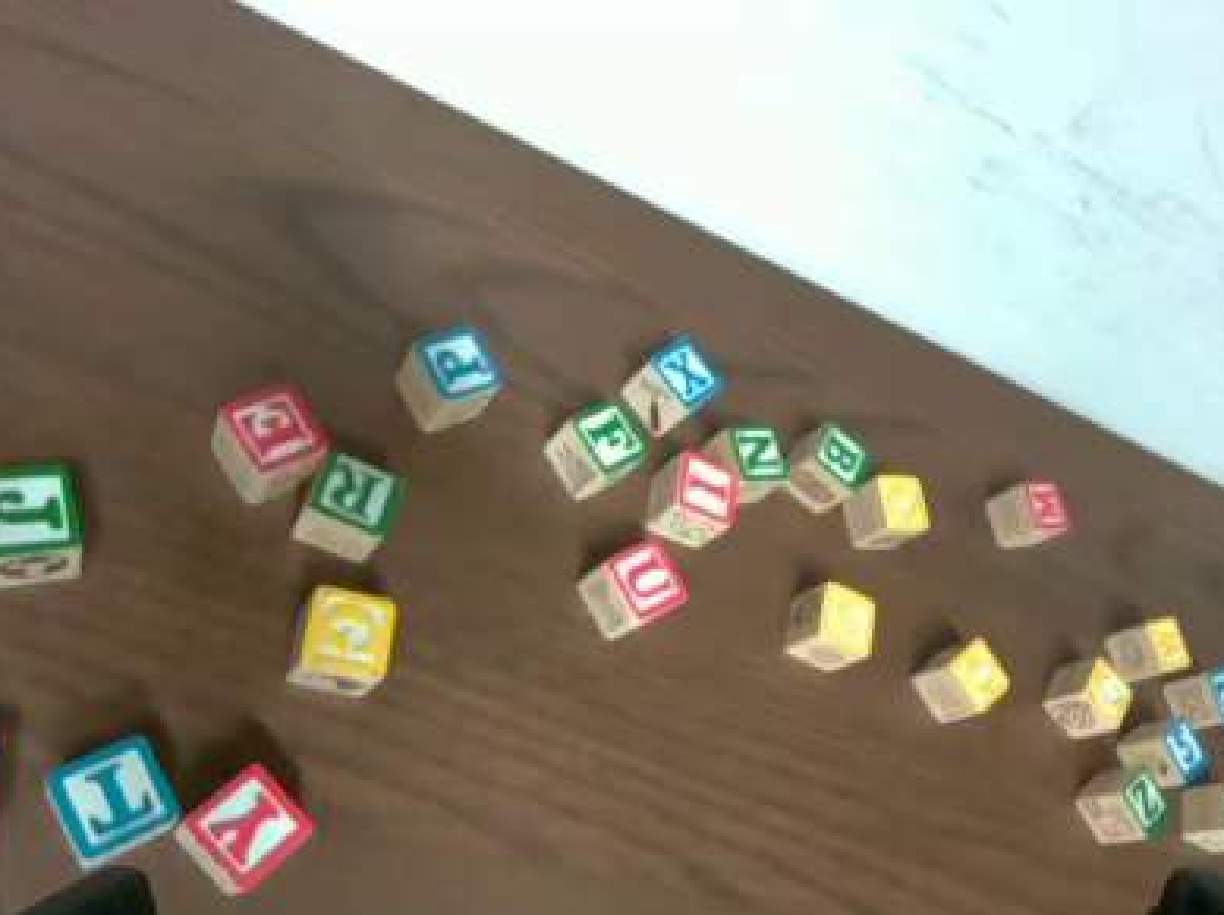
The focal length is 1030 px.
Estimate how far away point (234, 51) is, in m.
0.459
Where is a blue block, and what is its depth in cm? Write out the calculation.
Position in the image: (111, 790)
Edge pixels: (92, 756), (134, 848)
Size in the image = sqrt((134 - 92)^2 + (848 - 756)^2) = 101 px
Real size ≈ 3.1 cm
Distance from the camera = focal length * real size / size in the image = 1030 * 3.1 / 101 = 31.6 cm
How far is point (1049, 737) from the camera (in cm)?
56.9
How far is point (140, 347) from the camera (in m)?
0.395
